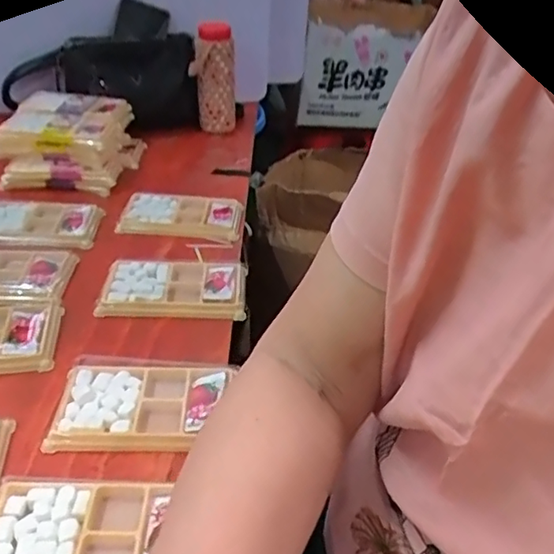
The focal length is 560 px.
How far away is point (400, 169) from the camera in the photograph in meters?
0.273

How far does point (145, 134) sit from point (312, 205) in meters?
0.311

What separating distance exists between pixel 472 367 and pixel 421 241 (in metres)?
0.068

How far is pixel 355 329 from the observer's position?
0.318 m

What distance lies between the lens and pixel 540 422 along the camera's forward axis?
0.212m

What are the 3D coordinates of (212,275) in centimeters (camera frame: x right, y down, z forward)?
(-6.5, -0.2, 56.6)

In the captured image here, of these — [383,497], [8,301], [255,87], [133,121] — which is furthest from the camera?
[255,87]

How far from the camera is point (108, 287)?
53.6 cm

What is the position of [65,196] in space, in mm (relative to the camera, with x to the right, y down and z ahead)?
(-262, -100, 698)

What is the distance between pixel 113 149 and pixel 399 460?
0.579m

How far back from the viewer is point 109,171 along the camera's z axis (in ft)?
2.399

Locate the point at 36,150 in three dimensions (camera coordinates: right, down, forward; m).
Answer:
(-0.300, -0.158, 0.704)

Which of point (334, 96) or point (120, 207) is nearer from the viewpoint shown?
point (120, 207)

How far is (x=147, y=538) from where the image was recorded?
345 millimetres

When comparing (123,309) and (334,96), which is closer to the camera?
(123,309)

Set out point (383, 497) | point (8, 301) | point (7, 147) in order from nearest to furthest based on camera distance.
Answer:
point (383, 497), point (8, 301), point (7, 147)

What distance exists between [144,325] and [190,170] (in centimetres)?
35.6

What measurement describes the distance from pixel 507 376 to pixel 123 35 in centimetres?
83.3

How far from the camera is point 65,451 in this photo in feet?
1.308

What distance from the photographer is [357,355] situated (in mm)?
326

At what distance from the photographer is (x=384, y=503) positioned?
0.375 metres

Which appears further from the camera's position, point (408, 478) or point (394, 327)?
point (408, 478)

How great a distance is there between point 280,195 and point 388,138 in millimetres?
428
